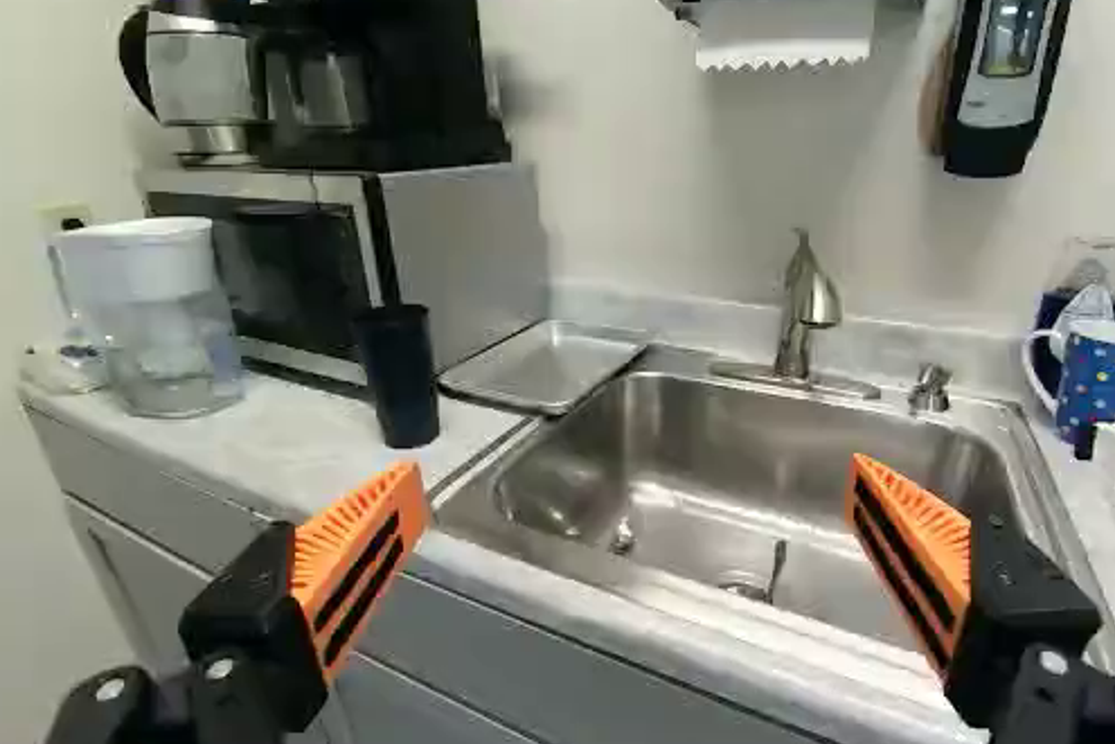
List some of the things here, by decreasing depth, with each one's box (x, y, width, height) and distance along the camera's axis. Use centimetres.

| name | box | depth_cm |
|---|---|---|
| metal tray | [439, 320, 207, 95] | 91.1 |
| stainless steel sink | [439, 349, 656, 300] | 87.9 |
| metal faucet | [908, 363, 45, 52] | 76.4 |
| silver microwave | [140, 162, 407, 224] | 74.5 |
| metal faucet | [773, 228, 69, 153] | 65.5 |
| black cup | [354, 304, 85, 145] | 62.3 |

